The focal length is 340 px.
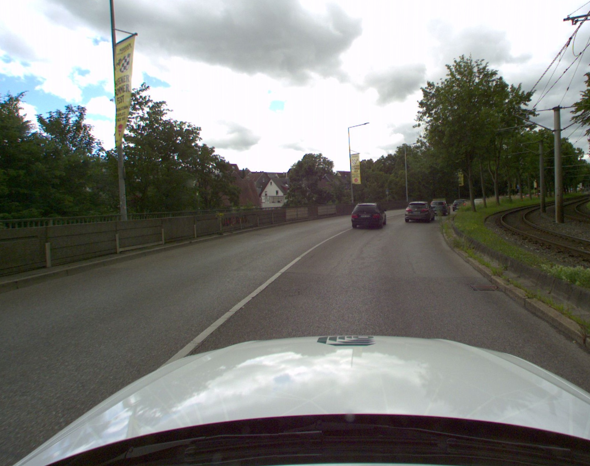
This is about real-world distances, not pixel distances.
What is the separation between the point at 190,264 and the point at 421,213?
1821cm

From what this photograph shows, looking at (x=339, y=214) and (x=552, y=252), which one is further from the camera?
(x=339, y=214)

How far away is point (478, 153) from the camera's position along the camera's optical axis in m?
33.5

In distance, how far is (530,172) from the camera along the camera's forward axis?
57031 mm

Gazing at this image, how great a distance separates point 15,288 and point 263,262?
484 centimetres

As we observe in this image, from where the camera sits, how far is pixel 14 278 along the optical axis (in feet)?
24.0

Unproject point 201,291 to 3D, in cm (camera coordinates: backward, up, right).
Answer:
(-660, -101, -162)

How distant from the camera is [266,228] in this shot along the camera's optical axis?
20369mm

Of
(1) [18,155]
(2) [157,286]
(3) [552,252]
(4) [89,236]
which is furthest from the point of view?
(1) [18,155]

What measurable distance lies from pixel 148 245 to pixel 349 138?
3323 centimetres

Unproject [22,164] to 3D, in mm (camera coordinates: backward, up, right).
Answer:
(-14452, 2641, -10156)

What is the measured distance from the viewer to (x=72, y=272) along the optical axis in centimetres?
843

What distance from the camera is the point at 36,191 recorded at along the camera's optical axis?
14.2 m

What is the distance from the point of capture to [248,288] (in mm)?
6706

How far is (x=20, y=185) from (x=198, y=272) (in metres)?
10.00

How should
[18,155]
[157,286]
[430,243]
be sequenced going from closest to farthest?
[157,286] → [430,243] → [18,155]

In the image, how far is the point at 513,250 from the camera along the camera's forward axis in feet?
25.7

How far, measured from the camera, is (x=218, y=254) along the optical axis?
1115 cm

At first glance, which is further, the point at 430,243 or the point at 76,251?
the point at 430,243

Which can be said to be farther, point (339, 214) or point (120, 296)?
point (339, 214)

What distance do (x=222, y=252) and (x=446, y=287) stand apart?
7.36 metres

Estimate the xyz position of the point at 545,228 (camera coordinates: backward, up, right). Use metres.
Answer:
(-14.92, 0.16, 11.93)

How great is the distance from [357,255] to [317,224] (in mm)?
13392
